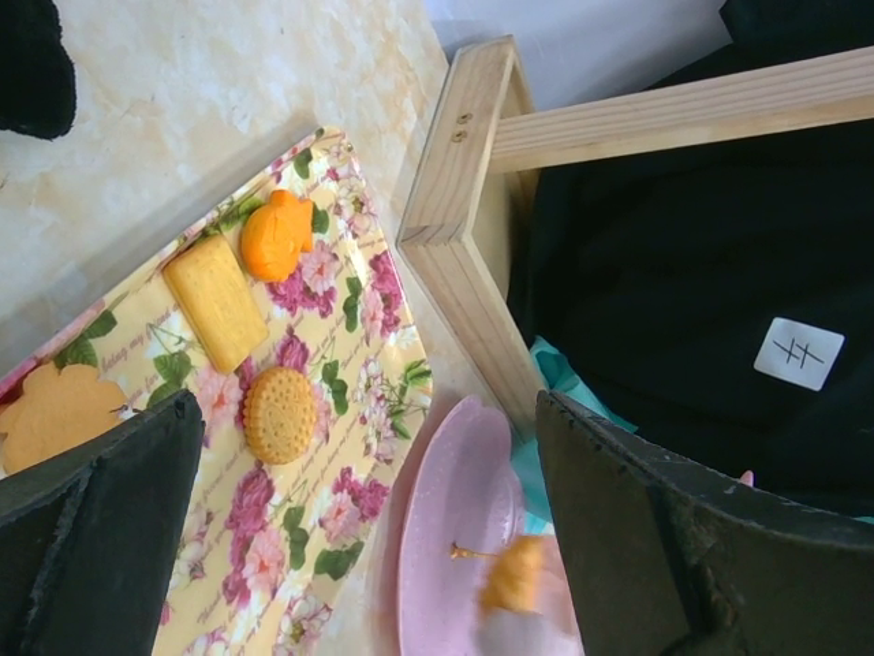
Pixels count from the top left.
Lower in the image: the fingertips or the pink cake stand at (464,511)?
the pink cake stand at (464,511)
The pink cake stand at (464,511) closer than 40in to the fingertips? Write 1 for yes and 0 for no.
1
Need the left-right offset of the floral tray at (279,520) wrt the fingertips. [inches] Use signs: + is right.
-1.8
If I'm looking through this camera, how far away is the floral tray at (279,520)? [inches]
11.9
